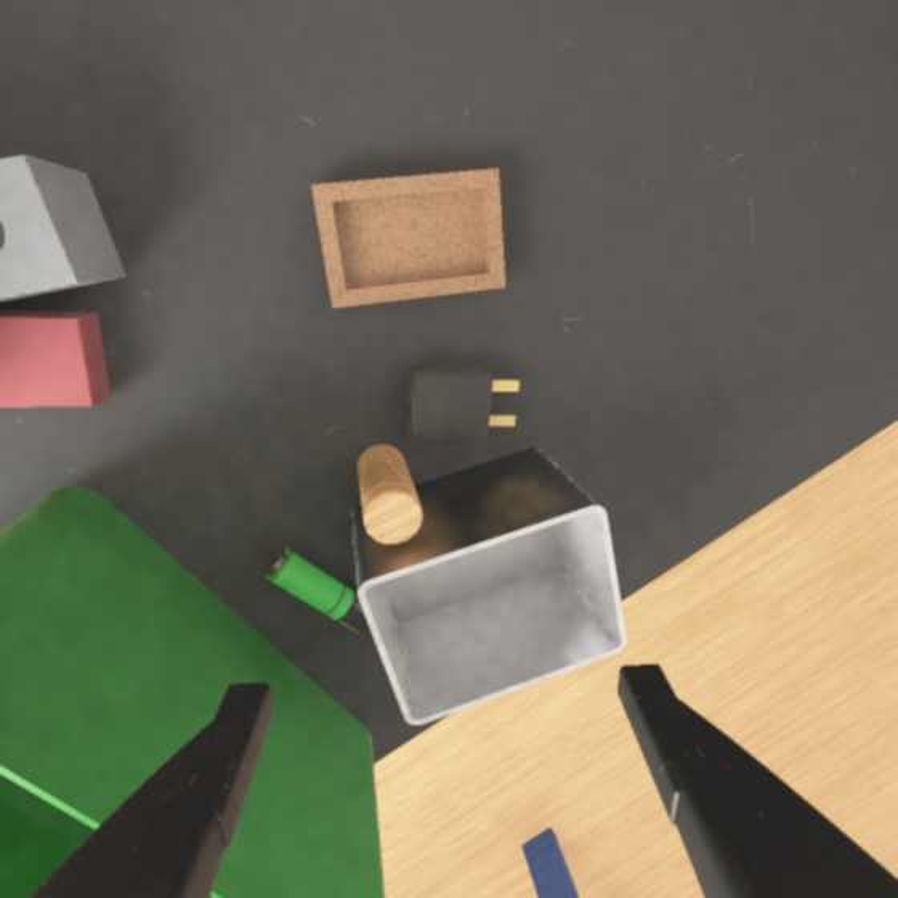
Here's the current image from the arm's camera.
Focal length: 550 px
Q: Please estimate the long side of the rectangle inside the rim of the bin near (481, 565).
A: 0.126 metres
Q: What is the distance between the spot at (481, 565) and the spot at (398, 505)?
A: 0.126 metres
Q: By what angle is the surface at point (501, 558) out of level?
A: 0°
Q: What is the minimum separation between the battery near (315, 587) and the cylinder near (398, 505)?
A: 0.061 metres
